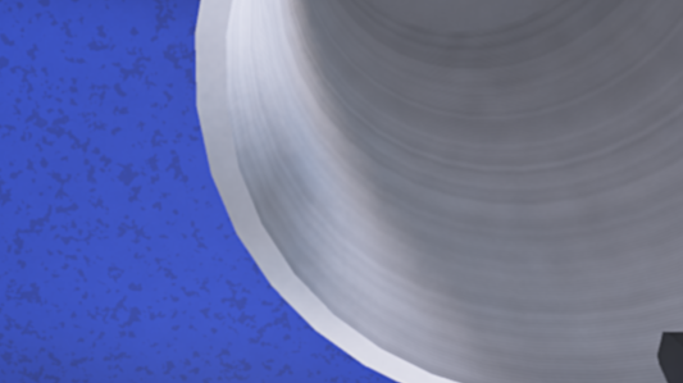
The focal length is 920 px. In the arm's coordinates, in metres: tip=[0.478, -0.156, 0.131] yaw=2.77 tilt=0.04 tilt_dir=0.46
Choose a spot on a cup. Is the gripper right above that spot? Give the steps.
Cup: at (501, 108)
Spot straight below the gripper: (251, 37)
Offset right in the picture ≈ 0.045 m
Offset up in the picture ≈ -0.001 m
Picture right, in the arm's axes = (cos(yaw), sin(yaw)) = (cos(2.77), sin(2.77)) = (-0.932, 0.363)
Picture up, in the arm's axes = (-sin(yaw), cos(yaw)) = (-0.363, -0.932)
Move = offset right × picture right + offset up × picture up = 0.045 × (-0.932, 0.363) + (-0.001) × (-0.363, -0.932) = (-0.042, 0.017) m
New position = tip + move = (0.478, -0.156) + (-0.042, 0.017) = (0.436, -0.139) m
Distance to move = √((-0.042)² + 0.017²) = 0.045 m
Lined up (within 0.02 m)? 0.045 ≥ 0.02, so no
